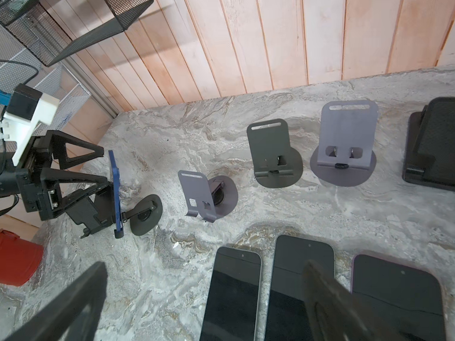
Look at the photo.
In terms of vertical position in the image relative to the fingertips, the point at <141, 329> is further down.
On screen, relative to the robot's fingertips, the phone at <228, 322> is lower.
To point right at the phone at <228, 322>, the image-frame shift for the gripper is down.
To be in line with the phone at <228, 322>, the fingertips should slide 2.9 cm to the right.
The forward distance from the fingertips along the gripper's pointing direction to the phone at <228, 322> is 8.6 cm.
